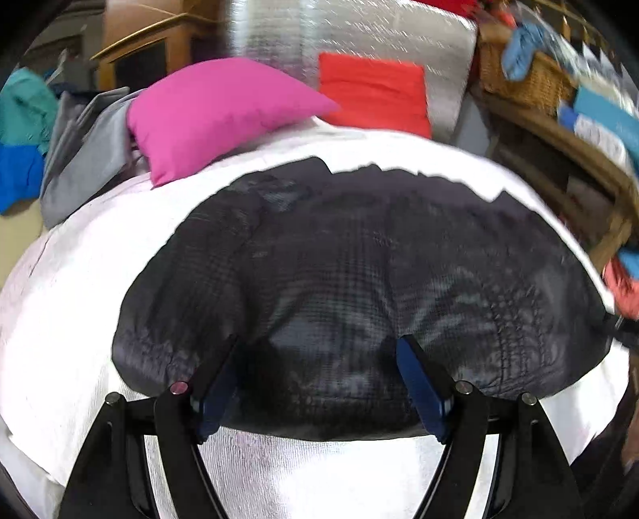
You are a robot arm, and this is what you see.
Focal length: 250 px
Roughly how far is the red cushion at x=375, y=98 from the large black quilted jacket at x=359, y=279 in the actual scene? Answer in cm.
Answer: 77.4 cm
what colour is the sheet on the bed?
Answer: the sheet on the bed is white.
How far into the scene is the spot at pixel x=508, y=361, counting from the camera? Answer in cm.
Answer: 10.3 cm
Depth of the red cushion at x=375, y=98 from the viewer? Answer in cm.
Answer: 66.8 cm
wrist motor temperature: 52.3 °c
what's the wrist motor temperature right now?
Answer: 52.3 °c
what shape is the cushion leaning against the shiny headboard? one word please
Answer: square
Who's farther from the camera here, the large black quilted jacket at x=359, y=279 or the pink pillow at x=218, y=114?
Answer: the pink pillow
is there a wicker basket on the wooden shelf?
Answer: yes, there is
